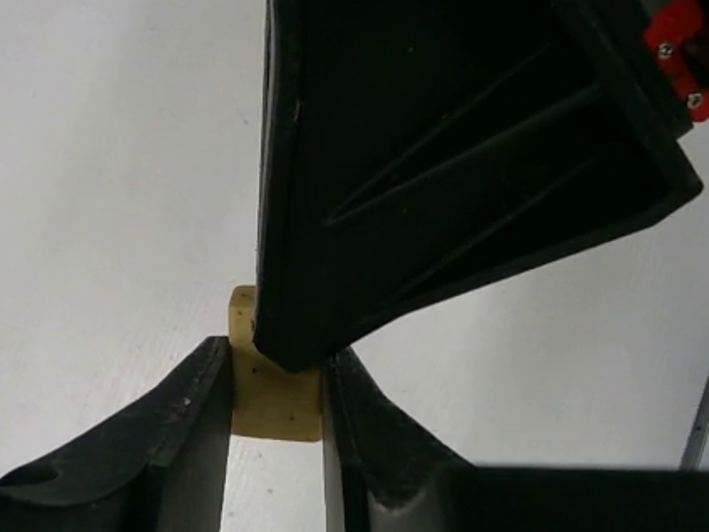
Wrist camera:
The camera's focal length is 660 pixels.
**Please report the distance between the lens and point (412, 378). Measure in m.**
I'd say 0.361 m.

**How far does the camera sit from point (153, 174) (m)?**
0.391 m from the camera.

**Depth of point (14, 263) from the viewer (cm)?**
Its depth is about 38.5 cm.

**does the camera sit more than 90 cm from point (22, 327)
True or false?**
False.

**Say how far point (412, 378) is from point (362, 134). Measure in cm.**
Straight line: 27.7 cm.

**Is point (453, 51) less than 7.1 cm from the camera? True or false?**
False.

